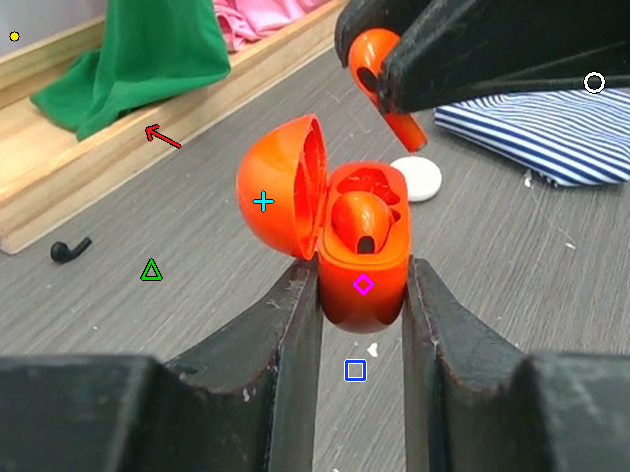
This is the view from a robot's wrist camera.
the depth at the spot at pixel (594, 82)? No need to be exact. Approximately 5 inches
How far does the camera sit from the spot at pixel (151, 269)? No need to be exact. Approximately 17 inches
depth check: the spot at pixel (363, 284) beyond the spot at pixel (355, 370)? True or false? False
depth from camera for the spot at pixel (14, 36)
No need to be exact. Approximately 25 inches
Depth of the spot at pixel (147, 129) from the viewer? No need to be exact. Approximately 20 inches
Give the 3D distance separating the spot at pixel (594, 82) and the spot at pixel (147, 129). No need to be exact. Approximately 18 inches
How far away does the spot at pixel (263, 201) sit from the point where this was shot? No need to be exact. Approximately 5 inches
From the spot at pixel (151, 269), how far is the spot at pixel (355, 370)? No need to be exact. Approximately 7 inches
